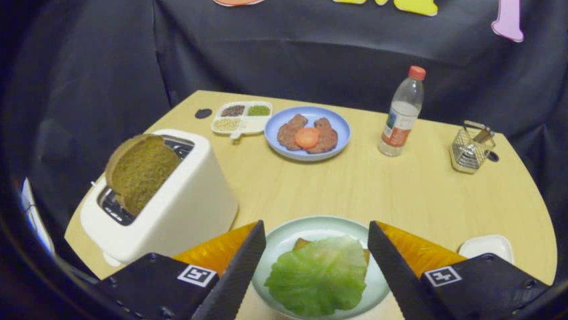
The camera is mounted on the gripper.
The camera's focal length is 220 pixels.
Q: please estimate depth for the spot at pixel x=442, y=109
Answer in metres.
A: Approx. 0.634 metres.
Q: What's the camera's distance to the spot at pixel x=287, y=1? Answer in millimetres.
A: Approx. 522 millimetres.
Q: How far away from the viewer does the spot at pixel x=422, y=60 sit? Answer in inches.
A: Approx. 20.9 inches.
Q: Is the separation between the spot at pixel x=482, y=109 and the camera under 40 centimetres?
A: No.
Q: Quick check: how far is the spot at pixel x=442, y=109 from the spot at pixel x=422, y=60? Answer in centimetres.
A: Approx. 24.5 centimetres.
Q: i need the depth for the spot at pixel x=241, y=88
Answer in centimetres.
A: Approx. 79.4 centimetres.
